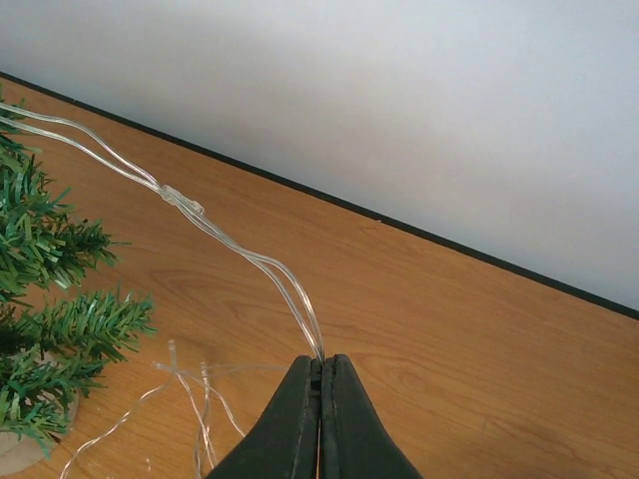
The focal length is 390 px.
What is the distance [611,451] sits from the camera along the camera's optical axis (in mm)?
381

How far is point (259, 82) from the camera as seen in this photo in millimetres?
473

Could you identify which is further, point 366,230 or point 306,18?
point 366,230

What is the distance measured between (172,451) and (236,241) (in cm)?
23.2

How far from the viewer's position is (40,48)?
574mm

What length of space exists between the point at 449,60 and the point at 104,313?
36.0cm

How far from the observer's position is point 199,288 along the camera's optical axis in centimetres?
43.4

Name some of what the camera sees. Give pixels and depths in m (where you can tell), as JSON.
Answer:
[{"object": "tree", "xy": [50, 329], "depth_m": 0.206}, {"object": "light string", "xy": [250, 254]}]

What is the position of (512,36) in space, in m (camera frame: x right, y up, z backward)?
(0.169, 0.176, -0.338)

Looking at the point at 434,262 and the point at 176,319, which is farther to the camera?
the point at 434,262

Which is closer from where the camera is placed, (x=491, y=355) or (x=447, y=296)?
(x=491, y=355)

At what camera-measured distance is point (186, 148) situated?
56.9 cm

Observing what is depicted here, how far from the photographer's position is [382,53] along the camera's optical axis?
0.392 metres

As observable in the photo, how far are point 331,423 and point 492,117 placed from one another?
40.6 cm

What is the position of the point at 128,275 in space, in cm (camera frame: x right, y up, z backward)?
(-21.2, -4.3, -43.3)

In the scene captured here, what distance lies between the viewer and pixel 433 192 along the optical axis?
495 millimetres

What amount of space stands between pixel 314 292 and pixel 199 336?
133 mm

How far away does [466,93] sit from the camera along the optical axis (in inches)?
15.34
